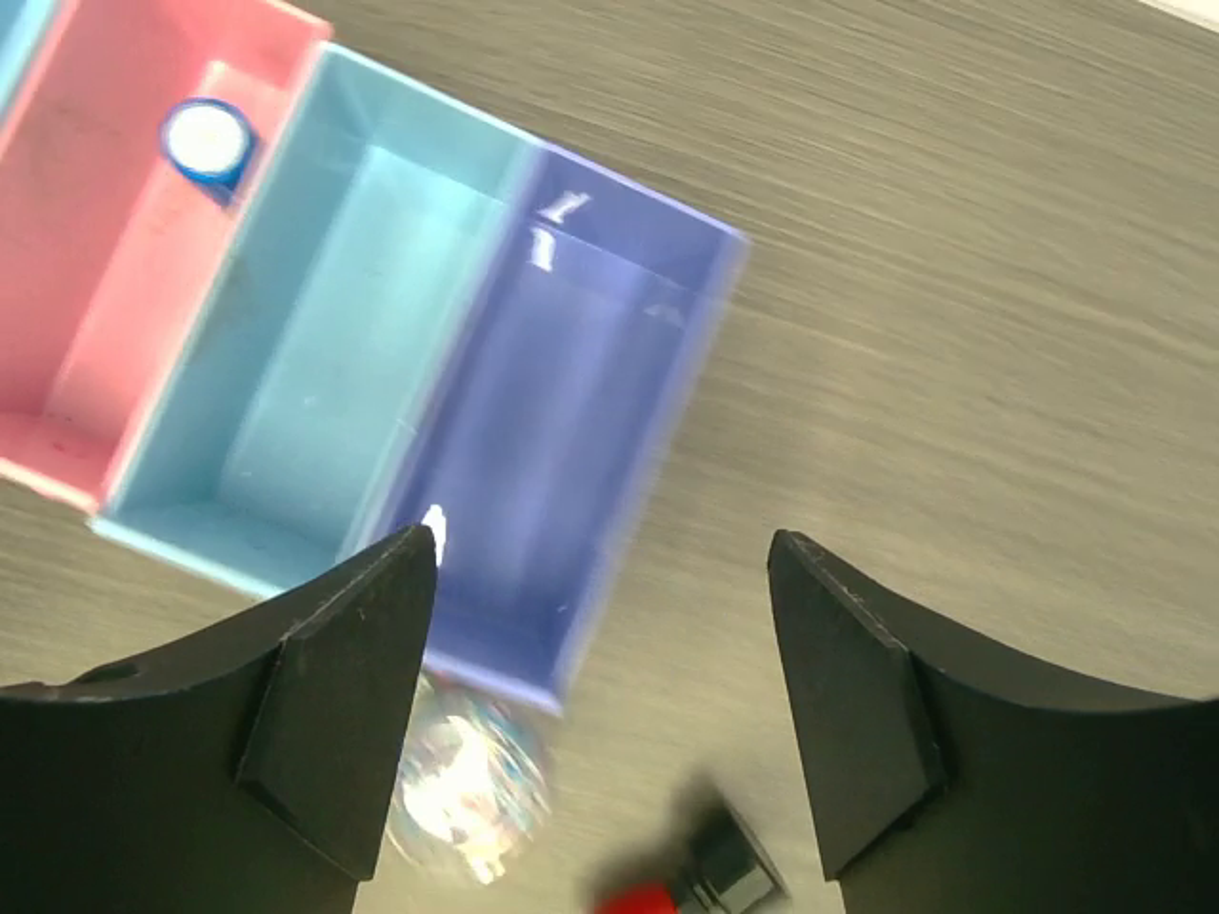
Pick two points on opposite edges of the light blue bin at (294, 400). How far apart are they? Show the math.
Actual size ≈ 17.3 cm
Opposite edges: (206, 576), (441, 95)
Apparent size = √((441 − 206)² + (576 − 95)²) = 535 px
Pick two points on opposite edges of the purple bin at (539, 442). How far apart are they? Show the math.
Actual size ≈ 17.1 cm
Opposite edges: (443, 673), (641, 187)
Apparent size = √((641 − 443)² + (673 − 187)²) = 525 px
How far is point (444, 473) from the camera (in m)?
0.301
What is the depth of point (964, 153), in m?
0.331
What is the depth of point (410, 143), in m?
0.288
